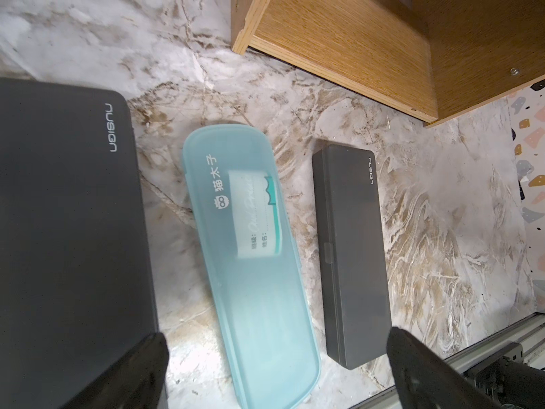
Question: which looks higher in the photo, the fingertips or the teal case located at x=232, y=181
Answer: the teal case located at x=232, y=181

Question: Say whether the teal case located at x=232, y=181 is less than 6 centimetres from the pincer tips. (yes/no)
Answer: no

